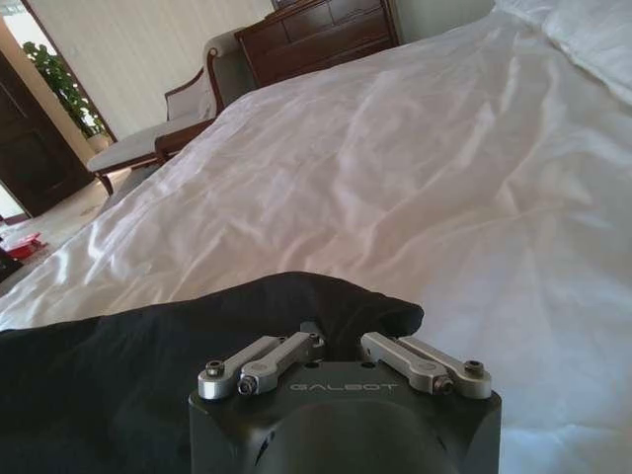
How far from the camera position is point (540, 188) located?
0.394m

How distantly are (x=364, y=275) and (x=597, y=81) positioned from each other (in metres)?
0.461

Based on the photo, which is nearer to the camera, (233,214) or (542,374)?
(542,374)

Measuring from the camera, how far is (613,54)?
497mm

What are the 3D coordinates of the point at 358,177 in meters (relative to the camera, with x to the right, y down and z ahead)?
(0.072, -0.096, 0.588)

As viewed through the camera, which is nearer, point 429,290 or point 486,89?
point 429,290

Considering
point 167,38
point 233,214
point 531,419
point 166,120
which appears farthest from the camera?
point 166,120

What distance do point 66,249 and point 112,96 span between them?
155.87 inches

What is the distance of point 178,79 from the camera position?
12.467 ft

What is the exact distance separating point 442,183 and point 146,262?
459 millimetres

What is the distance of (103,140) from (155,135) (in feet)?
6.939

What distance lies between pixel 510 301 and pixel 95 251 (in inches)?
28.95

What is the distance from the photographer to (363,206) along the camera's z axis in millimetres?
522

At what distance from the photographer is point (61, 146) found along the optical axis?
183.85 inches

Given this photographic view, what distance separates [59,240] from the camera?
3236mm

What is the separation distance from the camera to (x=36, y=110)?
446.6 cm

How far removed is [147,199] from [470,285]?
80.5 centimetres

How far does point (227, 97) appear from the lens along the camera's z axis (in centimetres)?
309.7

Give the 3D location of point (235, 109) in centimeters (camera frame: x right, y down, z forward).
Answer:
(-29.1, -50.4, 147.7)

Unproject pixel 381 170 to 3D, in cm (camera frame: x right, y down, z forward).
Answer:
(10.5, -10.5, 57.6)

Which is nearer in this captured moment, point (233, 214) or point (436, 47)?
point (233, 214)

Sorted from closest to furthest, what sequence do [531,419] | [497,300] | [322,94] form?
1. [531,419]
2. [497,300]
3. [322,94]

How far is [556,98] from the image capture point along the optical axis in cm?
53.5
